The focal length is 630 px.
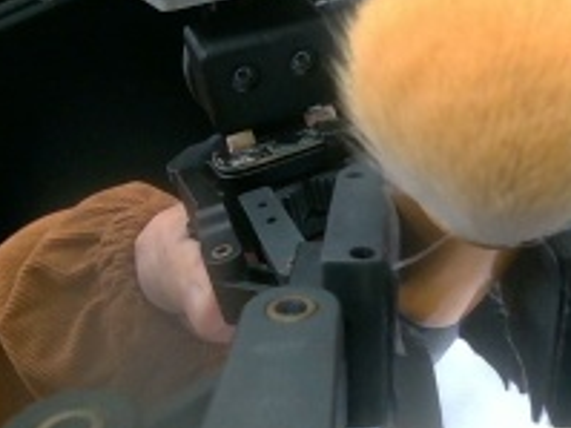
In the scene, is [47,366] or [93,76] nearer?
[47,366]

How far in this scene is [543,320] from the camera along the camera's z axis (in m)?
0.08

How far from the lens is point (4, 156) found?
1.11m

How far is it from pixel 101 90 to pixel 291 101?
945 mm

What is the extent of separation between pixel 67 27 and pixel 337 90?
0.95 m

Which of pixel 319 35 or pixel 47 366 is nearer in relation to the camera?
pixel 319 35

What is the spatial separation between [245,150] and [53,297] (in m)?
0.13

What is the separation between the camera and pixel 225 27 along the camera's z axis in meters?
0.19

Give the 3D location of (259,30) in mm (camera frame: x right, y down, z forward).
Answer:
(-7, -56, 191)

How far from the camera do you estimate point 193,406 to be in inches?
2.69

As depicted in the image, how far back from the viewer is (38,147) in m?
1.11

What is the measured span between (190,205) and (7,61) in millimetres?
983

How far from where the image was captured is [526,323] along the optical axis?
0.09 meters

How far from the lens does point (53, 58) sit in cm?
106.4

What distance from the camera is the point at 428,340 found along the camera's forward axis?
0.331 ft

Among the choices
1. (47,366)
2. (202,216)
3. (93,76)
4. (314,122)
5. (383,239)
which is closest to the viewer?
(383,239)

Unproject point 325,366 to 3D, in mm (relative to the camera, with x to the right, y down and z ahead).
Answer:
(4, 14, 61)

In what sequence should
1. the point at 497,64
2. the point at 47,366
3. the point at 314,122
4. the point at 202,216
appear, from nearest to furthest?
the point at 497,64 < the point at 202,216 < the point at 314,122 < the point at 47,366

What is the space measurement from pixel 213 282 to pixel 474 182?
0.383 feet

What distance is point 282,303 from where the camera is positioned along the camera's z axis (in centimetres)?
7.4

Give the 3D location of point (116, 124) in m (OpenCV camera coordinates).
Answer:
(-0.279, -0.152, 1.105)

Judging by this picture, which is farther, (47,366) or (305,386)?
(47,366)

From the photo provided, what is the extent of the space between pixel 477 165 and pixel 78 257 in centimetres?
25.6
